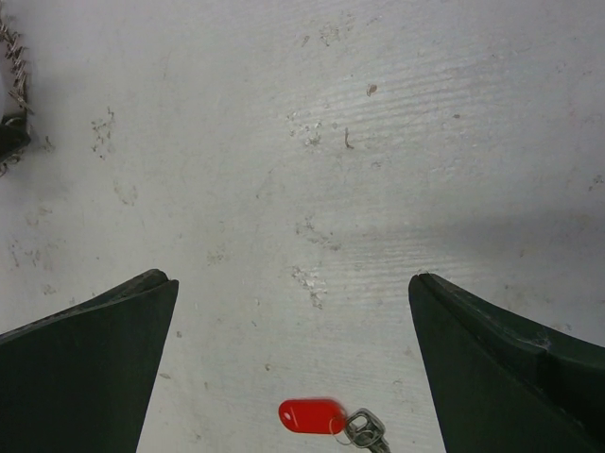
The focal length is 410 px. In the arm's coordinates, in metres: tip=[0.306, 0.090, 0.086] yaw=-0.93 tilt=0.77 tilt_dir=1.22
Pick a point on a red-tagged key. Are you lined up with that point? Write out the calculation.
Red-tagged key: pixel (308, 415)
Where the gripper would land if lowered straight down: (364, 226)
Gap right in the image ≈ -0.030 m
Gap up in the image ≈ -0.129 m
Image right, in the arm's axes = (cos(yaw), sin(yaw)) = (cos(-0.93), sin(-0.93)) = (0.598, -0.802)
Image up, in the arm's axes = (-sin(yaw), cos(yaw)) = (0.802, 0.598)
Move = gap right × image right + gap up × image up = -0.030 × (0.598, -0.802) + (-0.129) × (0.802, 0.598) = (-0.121, -0.053) m
New position = tip + move = (0.306, 0.090) + (-0.121, -0.053) = (0.185, 0.037) m
Length of the move = √((-0.121)² + (-0.053)²) = 0.132 m
Lined up (within 0.02 m)? 0.132 ≥ 0.02, so no
